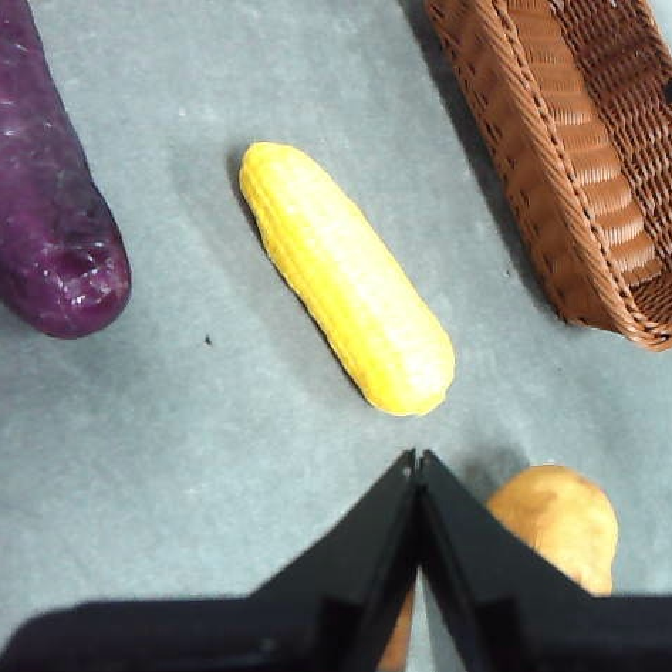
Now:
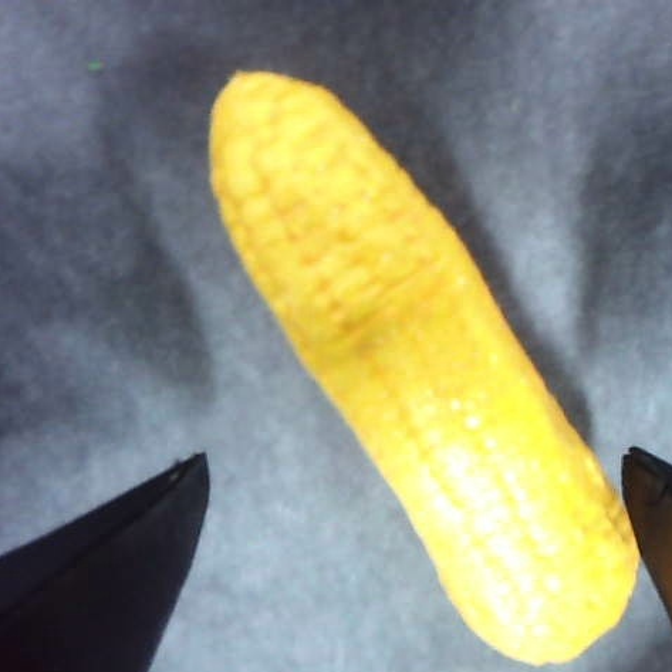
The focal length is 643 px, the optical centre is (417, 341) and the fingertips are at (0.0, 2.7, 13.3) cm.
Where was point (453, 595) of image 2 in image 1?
[363, 381]
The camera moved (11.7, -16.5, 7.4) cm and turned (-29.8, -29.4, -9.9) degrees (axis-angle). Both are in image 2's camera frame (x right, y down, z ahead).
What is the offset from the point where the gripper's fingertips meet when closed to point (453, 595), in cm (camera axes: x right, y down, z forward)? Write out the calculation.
In image 1: (363, 381)
Lens distortion: small
With the camera's turn undone = (363, 381) rotated by (29.8, 29.4, 9.9) degrees = (761, 24)
Disparity in y = 24 - 595 = -571 px
Pixels from centre = 24 - 341 = -317 px
Depth = (focal length · move down - pixels from centre · move ahead) / disparity = (643 · (-16.5) - (-317) · 7.4) / (-571) = (-10609.5 - (-2345.8)) / (-571) = -8263.7 / (-571) = 14.5 cm
Right of the camera = (x - centre x) · depth / focal length = (453 - 417) · 14.5 / 643 = 0.8 cm
Down from the camera = (y - centre y) · depth / focal length = (595 - 341) · 14.5 / 643 = 5.7 cm
Offset = (right, down, depth) - fingertips = (0.8, 5.7, 14.5) - (0.0, 2.7, 13.3) = (0.8, 3.0, 1.2) cm
Between the fingers? no
